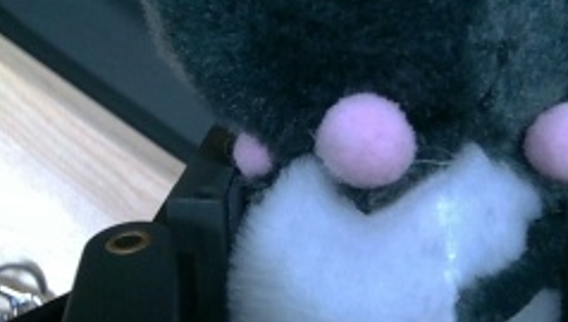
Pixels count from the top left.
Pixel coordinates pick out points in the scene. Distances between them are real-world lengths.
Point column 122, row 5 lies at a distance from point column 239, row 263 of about 256 millimetres.
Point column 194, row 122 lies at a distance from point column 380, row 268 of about 232 millimetres.
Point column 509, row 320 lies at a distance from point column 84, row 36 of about 282 millimetres.
